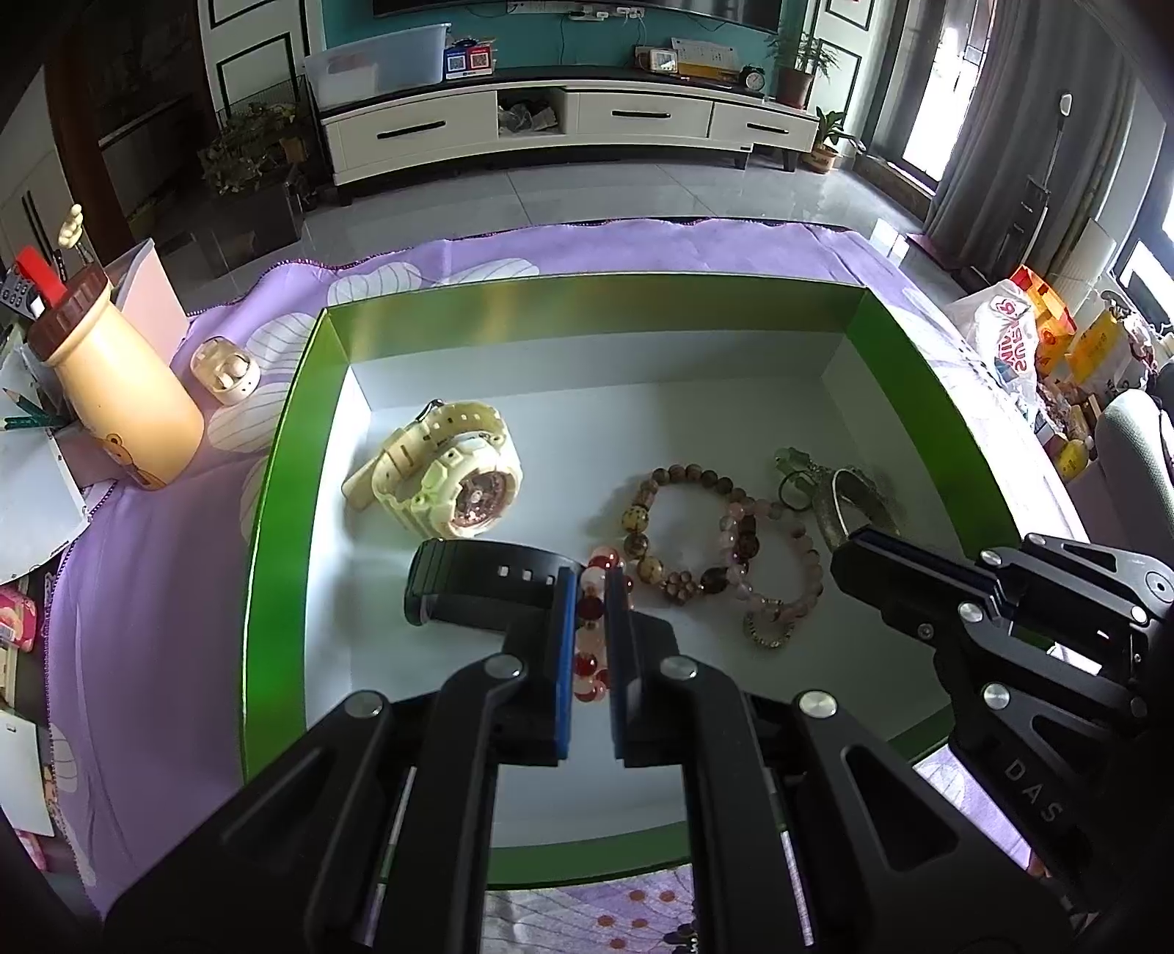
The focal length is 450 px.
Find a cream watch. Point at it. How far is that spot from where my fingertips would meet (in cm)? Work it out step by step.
Where the fingertips would meet: pixel (586, 582), depth: about 13.1 cm
Cream watch: pixel (446, 472), depth: about 16.0 cm
Ahead = object depth - fingertip depth = 16.0 - 13.1 = 2.9 cm
Right of the fingertips: about -5.1 cm
Down from the fingertips: about -3.2 cm
Straight-line distance = sqrt(ahead^2 + right^2 + down^2) = sqrt(2.9^2 + (-5.1)^2 + (-3.2)^2) = 6.7 cm
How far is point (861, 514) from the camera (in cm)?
20.0
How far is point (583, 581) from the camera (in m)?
0.134
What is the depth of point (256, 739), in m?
0.080
